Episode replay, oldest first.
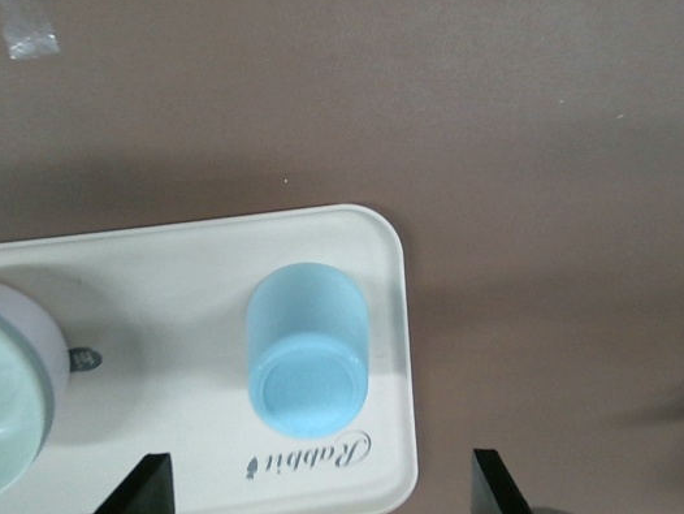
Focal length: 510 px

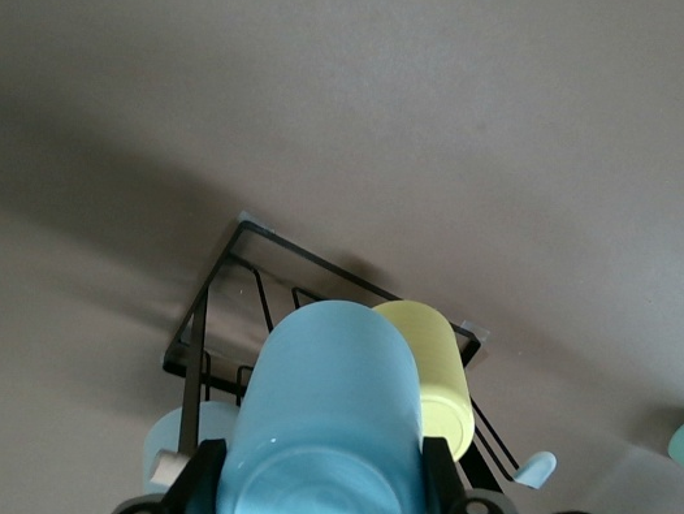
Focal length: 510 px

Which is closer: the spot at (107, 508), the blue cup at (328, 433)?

The blue cup at (328, 433).

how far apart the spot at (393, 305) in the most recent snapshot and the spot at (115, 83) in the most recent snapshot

21.8cm.

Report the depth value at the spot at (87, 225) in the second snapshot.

33.7cm.

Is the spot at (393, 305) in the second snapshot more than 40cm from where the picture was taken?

No.

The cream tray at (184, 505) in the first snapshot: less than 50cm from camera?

Yes.

